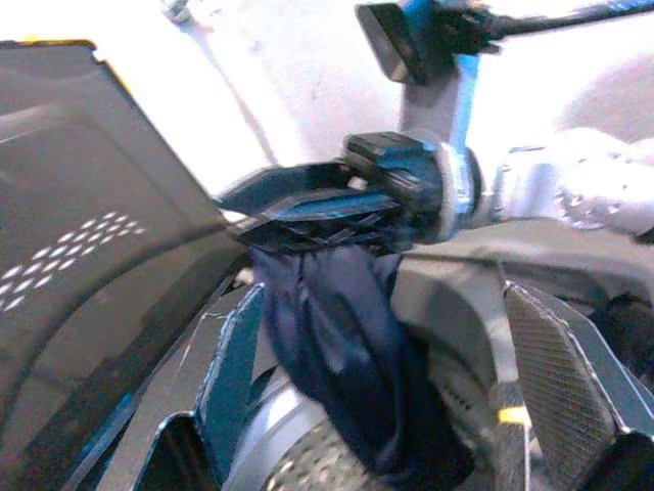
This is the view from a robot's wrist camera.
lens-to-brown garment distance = Not in view
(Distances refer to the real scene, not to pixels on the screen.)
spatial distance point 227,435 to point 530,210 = 8.8 inches
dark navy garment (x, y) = 347,358
